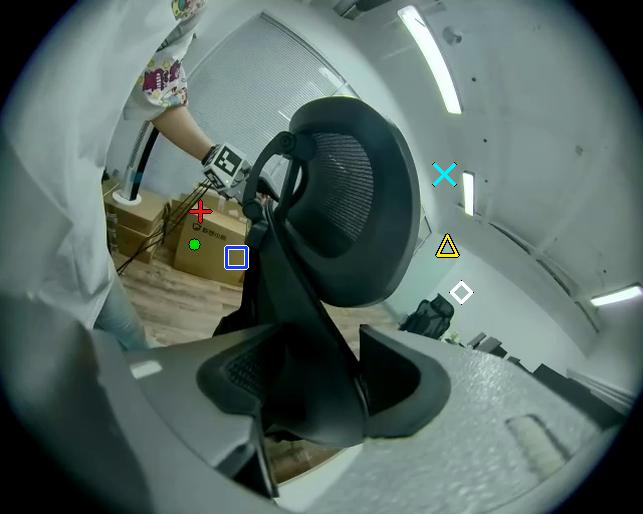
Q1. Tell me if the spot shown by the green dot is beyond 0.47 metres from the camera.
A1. yes

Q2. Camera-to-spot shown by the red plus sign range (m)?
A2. 0.93 metres

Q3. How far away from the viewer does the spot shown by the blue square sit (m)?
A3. 1.17 metres

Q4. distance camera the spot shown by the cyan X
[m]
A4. 2.20 metres

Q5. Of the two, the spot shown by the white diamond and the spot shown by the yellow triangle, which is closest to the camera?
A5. the spot shown by the white diamond

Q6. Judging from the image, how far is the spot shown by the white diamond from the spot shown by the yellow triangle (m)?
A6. 1.09 metres

